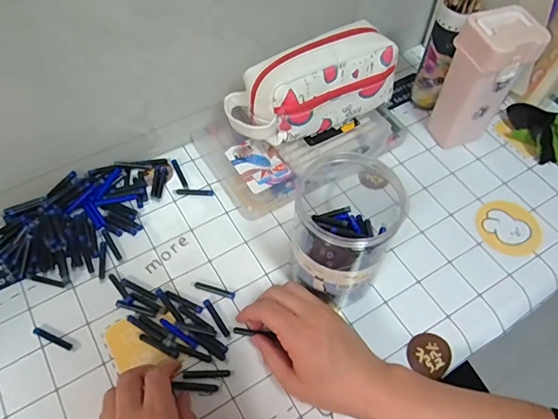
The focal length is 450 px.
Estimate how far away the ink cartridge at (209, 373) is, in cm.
45.0
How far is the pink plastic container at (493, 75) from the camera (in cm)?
56.9
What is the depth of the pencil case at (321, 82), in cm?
53.8
